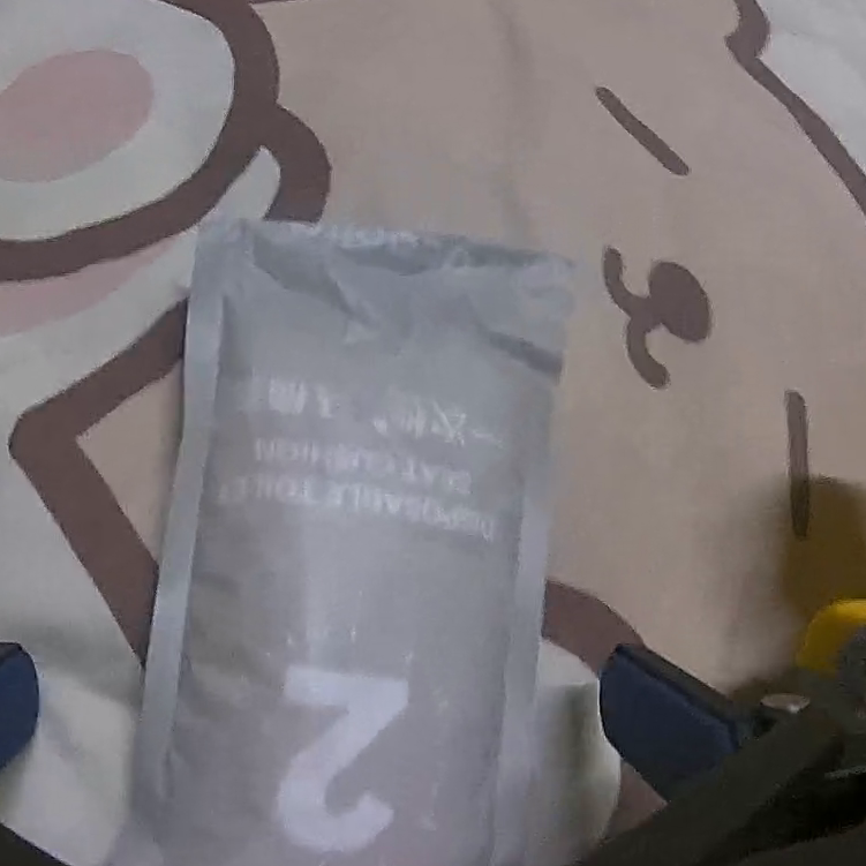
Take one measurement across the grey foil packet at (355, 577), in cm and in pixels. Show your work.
Real span ≈ 7.0 cm
Edge pixels: (163, 550), (543, 604)
Span in pixels = √((543 - 163)² + (604 - 550)²) = 384 px
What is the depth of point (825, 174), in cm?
21.9
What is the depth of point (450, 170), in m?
0.201
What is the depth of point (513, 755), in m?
0.146
